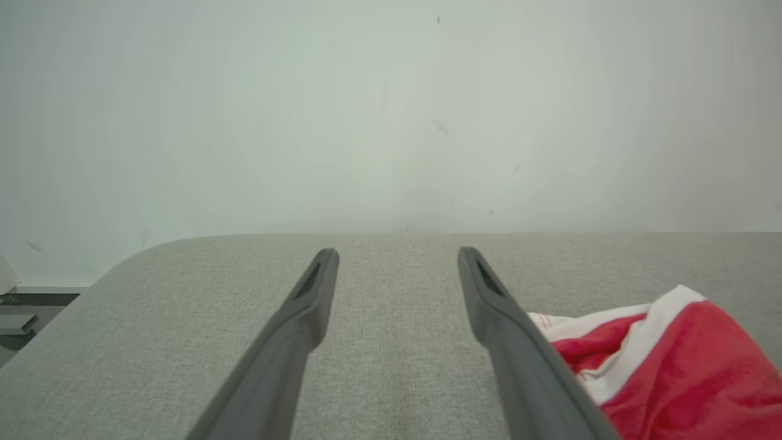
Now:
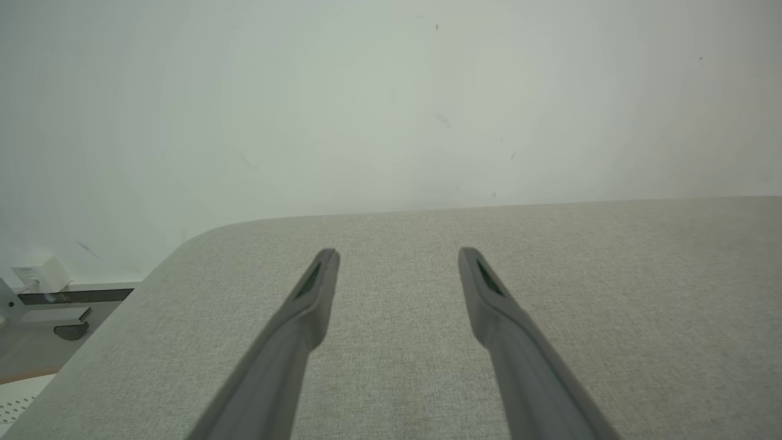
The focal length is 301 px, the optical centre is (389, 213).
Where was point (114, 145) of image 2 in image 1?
[64, 135]
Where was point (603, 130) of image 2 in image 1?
[617, 150]
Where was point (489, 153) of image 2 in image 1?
[490, 167]
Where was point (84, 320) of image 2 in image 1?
[29, 329]
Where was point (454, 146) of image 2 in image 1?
[451, 158]
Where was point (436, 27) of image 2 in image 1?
[439, 21]
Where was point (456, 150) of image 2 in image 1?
[453, 162]
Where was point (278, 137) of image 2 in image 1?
[252, 136]
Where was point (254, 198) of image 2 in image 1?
[223, 204]
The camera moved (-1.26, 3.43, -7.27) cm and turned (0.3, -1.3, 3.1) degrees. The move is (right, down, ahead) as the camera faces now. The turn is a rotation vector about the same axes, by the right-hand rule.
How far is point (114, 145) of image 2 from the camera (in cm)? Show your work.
In image 1: (64, 135)
Lens distortion: too large to triangulate
Depth by eye ≈ 59.2 cm
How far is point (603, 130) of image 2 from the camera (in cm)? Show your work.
In image 1: (617, 150)
Lens distortion: small
With the camera's turn undone = (617, 150) rotated by (-0.3, 1.3, -3.1) degrees = (624, 138)
Parallax in x = 624 - 603 = 21 px
Pixels from centre = 624 - 389 = 235 px
Depth = (focal length * move right - pixels from centre * move ahead) / parallax = (301 * (-1.26) - 235 * (-7.27)) / 21 = (-379.26 - (-1708.45)) / 21 = 1329.19 / 21 = 63.3 cm
